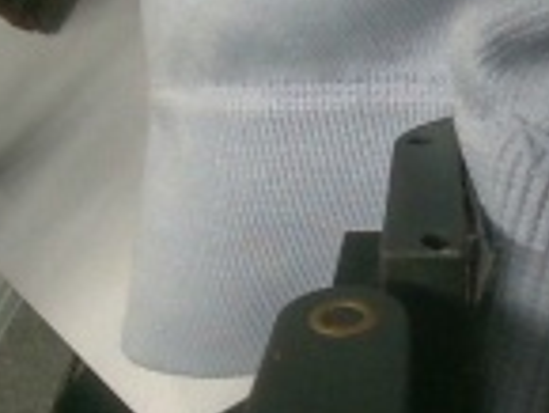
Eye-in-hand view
### How far from the camera would you say the spot at pixel (x=357, y=126) is? Reply in plain English.
Close to 11.3 centimetres.

### how far is it the spot at pixel (x=410, y=96) to the spot at pixel (x=107, y=214)
Reply in plain English.
I get 20.3 centimetres.

### Judge whether the spot at pixel (x=107, y=214) lies more than 10 centimetres away from the camera. Reply YES or NO.
YES.

### Between the spot at pixel (x=107, y=255) and the spot at pixel (x=32, y=380), which is nearer the lens? Reply in plain English.
Looks like the spot at pixel (x=107, y=255).

### With the spot at pixel (x=410, y=96) as zero, what's the depth of the spot at pixel (x=73, y=263)? Reply in plain English.
19.3 centimetres, approximately.

